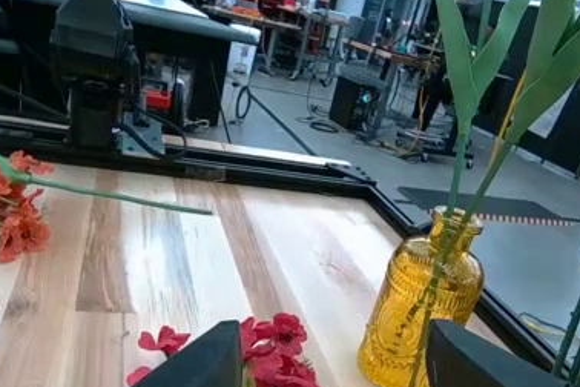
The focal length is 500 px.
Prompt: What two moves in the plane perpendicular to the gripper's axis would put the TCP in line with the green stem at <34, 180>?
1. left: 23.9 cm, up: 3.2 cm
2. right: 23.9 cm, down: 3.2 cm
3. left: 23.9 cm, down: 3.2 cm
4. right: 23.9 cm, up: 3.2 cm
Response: 3.

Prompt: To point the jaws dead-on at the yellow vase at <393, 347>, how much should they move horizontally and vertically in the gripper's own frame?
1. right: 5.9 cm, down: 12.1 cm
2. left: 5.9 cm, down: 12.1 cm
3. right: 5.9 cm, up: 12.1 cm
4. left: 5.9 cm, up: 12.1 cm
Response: 1.

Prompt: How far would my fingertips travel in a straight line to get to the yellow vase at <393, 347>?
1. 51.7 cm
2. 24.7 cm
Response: 2.

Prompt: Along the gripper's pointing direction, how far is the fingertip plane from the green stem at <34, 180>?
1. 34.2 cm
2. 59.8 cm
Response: 1.

